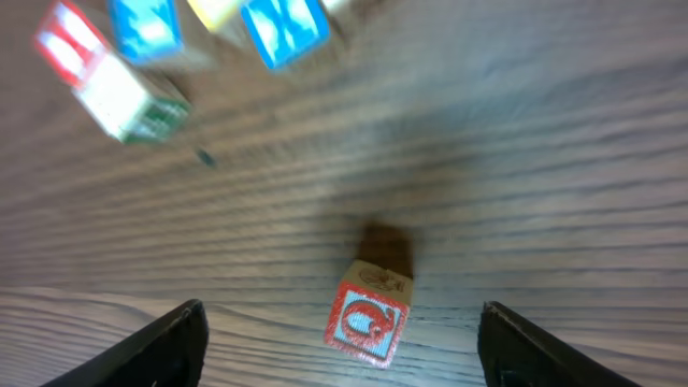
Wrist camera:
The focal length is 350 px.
(1) Is the camera more than 4 cm away from point (175, 363)? Reply YES or NO.
Solution: YES.
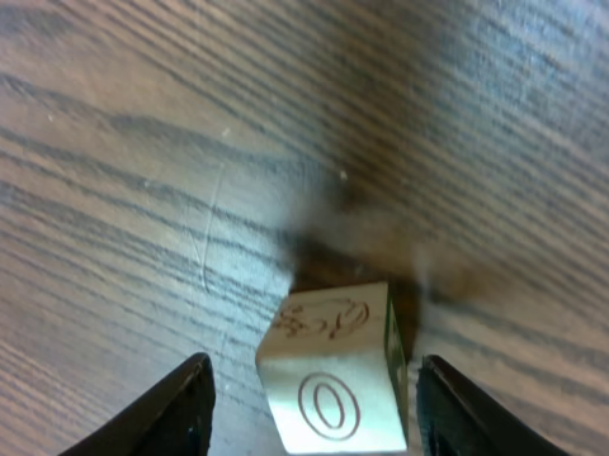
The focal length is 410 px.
(2) Is the camera more than 10 cm away from point (492, 413)? Reply YES or NO.
Solution: NO.
